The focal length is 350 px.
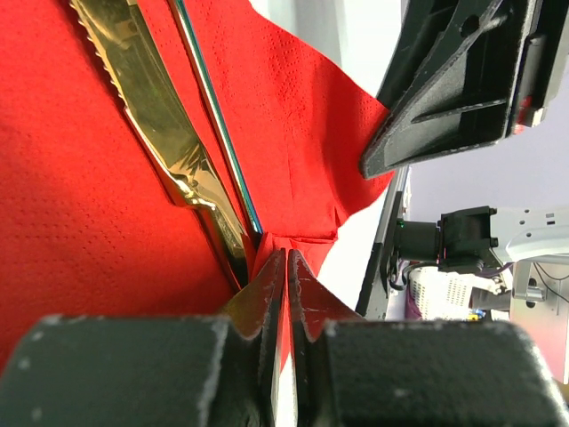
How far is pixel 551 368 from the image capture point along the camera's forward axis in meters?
0.948

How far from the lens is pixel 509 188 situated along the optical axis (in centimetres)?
73.8

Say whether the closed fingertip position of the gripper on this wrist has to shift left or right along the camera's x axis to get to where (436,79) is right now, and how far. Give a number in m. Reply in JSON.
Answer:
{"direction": "right", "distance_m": 0.074}

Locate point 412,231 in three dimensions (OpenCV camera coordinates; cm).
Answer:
(19.2, 2.4, 53.4)

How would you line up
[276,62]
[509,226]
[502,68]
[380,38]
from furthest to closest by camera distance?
[509,226] → [380,38] → [502,68] → [276,62]

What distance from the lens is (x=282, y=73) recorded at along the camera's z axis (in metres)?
0.153

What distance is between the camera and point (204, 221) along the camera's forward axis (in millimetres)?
117

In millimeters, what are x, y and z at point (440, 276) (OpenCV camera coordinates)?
(429, 168, 970)

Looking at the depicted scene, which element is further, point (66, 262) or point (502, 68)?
point (502, 68)

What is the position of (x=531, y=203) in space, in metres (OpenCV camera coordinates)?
(0.519, -0.028, 0.732)

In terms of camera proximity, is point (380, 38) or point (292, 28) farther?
point (380, 38)

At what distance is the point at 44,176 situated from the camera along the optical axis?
0.070 m

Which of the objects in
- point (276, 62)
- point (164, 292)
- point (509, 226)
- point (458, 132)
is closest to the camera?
point (164, 292)

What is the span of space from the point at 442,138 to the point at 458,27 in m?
0.057

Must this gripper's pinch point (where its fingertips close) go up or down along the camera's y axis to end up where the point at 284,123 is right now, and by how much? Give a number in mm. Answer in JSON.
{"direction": "up", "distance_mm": 62}

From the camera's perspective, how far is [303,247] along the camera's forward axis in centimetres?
18.9

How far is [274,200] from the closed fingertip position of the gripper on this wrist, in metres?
0.030

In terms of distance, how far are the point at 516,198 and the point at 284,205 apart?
753 mm

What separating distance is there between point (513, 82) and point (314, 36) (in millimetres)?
109

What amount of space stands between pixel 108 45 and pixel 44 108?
2.2cm

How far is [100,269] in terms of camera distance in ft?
0.270

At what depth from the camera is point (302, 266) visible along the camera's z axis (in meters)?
0.121

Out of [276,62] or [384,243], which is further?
[384,243]

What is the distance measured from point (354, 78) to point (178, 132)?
0.230 m

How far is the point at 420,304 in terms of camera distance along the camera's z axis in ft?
3.012

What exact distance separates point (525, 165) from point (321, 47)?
674mm

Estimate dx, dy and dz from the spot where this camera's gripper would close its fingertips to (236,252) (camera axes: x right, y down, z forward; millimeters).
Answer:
(-17, -4, -17)
